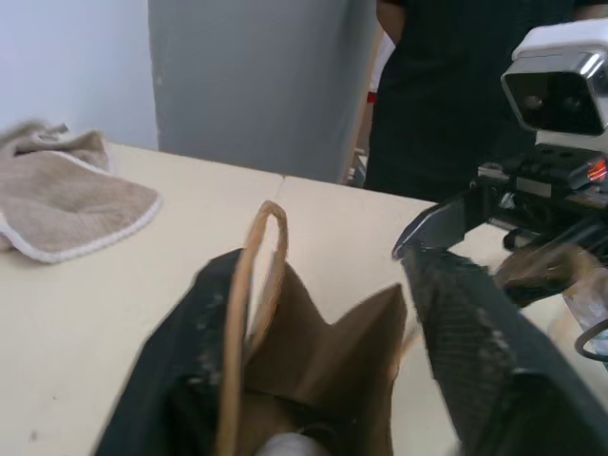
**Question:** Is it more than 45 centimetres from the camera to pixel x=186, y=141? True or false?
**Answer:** True

